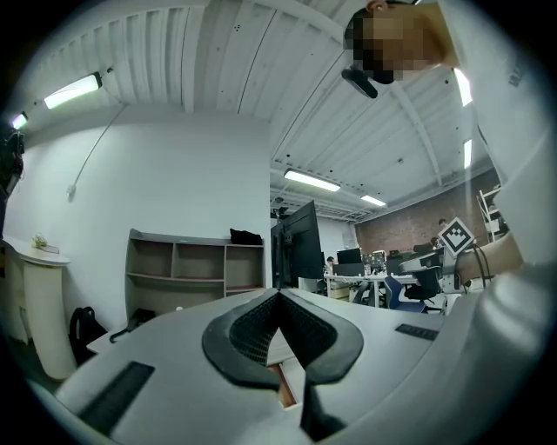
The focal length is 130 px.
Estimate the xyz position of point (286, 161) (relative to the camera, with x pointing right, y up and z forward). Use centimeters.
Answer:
(16.7, 107.4, 220.3)

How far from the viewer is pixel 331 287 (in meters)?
2.657

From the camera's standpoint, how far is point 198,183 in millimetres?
893

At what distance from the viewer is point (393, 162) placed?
78.41 inches

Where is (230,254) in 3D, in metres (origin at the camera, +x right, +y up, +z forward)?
(-0.329, -0.232, 0.868)

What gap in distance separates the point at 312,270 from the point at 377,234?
15.164ft

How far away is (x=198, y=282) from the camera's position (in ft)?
2.396

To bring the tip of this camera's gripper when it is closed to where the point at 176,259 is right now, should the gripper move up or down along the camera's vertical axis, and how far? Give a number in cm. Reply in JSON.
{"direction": "down", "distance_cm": 17.4}

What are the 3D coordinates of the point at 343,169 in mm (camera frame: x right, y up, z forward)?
(1347, 1052, 2401)

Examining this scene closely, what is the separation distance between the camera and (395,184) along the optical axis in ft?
9.028

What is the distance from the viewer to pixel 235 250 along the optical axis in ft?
2.922

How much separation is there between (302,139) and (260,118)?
2.253 feet

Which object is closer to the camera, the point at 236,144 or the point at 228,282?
the point at 228,282

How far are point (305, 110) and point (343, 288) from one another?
334.6cm

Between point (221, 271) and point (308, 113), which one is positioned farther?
point (308, 113)

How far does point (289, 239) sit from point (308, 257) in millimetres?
286

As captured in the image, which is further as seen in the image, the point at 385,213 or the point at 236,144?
the point at 385,213

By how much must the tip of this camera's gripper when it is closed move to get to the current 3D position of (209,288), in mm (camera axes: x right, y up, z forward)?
(-458, -391, 641)

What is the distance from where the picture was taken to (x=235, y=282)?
825 mm

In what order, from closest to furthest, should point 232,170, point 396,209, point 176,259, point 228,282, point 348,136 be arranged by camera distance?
point 176,259
point 228,282
point 232,170
point 348,136
point 396,209

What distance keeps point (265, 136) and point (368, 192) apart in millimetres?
3331

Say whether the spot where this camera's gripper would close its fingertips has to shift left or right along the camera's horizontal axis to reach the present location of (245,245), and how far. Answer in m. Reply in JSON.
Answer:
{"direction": "left", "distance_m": 0.208}

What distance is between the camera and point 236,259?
87.5 centimetres

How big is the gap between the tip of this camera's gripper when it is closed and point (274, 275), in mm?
1474

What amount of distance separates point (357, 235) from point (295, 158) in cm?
443.2

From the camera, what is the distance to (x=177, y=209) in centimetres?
78.1

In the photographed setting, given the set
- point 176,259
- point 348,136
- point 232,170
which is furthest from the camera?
point 348,136
